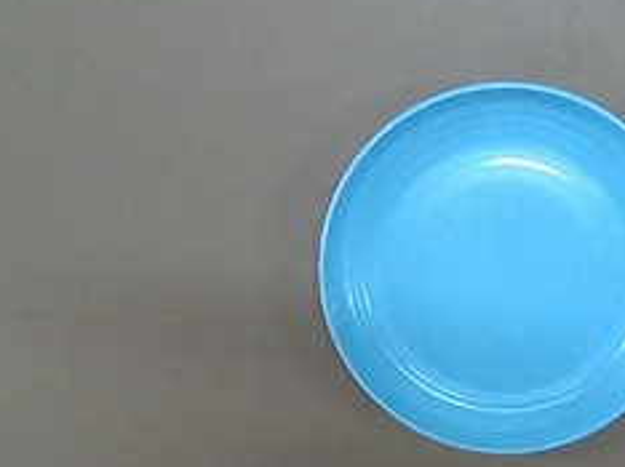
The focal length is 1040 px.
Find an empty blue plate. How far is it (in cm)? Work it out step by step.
Position in the image: (506, 268)
Edges: (507, 84), (507, 452)
Size in the image = 452 - 84 = 368 px
Real size ≈ 19.5 cm
Distance from the camera = focal length · real size / size in the image = 1040 · 19.5 / 368 = 55.1 cm
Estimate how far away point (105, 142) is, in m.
0.556
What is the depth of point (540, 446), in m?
0.565
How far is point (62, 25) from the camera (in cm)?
54.2
